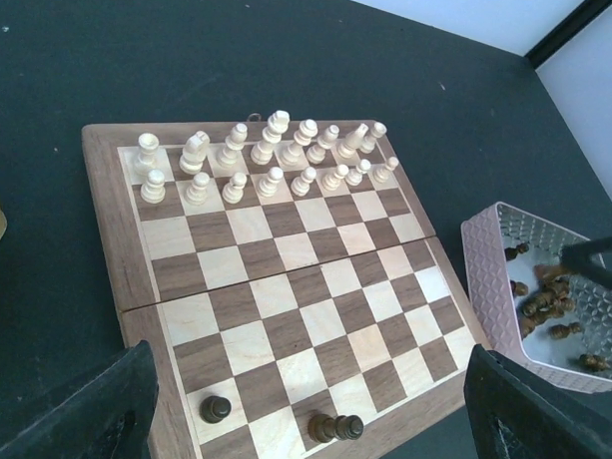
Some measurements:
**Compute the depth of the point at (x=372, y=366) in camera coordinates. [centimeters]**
around 29.2 centimeters

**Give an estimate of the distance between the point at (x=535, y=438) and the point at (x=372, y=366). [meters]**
around 0.237 meters

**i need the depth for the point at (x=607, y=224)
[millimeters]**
around 609 millimeters

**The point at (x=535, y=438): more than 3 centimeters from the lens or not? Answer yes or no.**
yes

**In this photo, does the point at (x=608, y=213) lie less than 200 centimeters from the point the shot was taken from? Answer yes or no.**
yes

